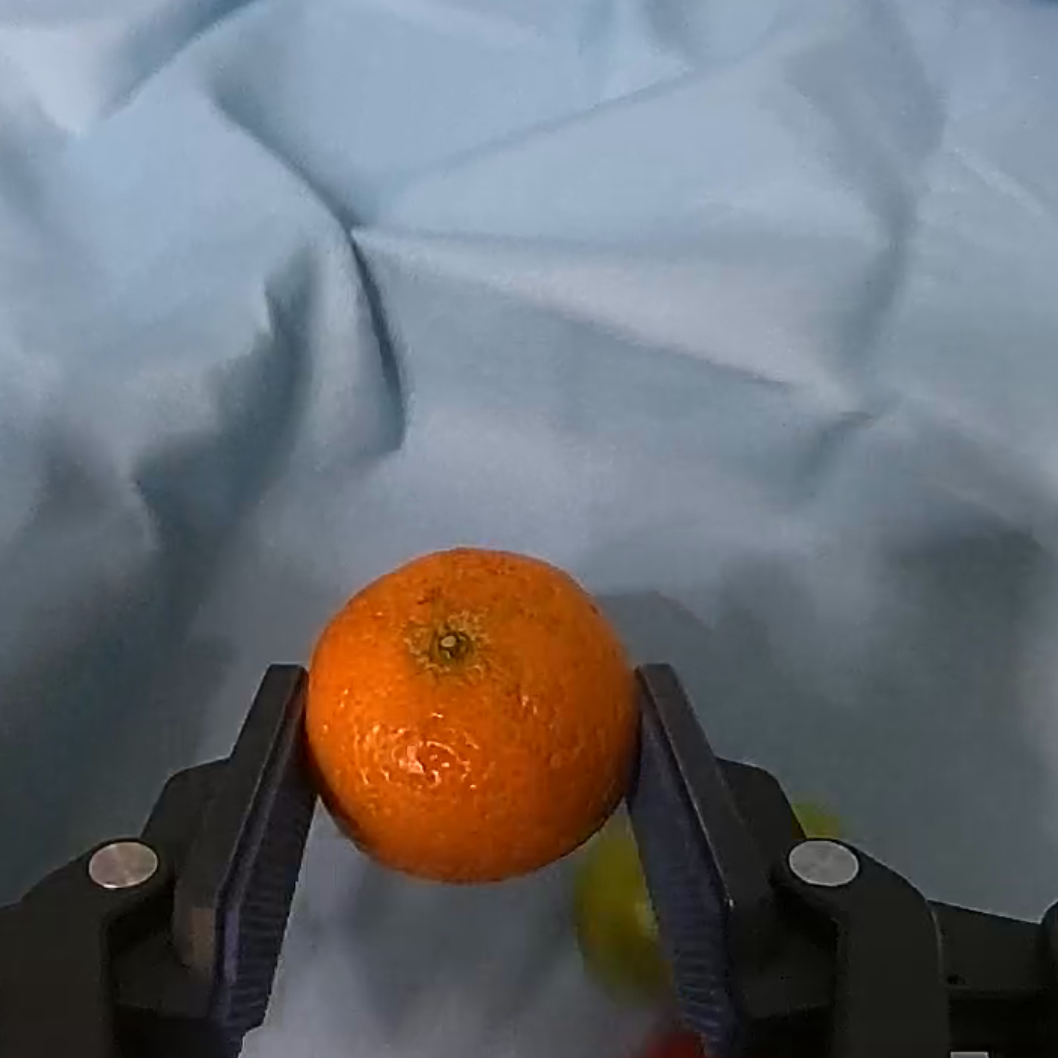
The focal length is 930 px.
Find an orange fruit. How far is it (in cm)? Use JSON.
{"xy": [473, 706], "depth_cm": 9.6}
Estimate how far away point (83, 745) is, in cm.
14.6
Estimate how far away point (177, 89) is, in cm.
23.3
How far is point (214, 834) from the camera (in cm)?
8.1
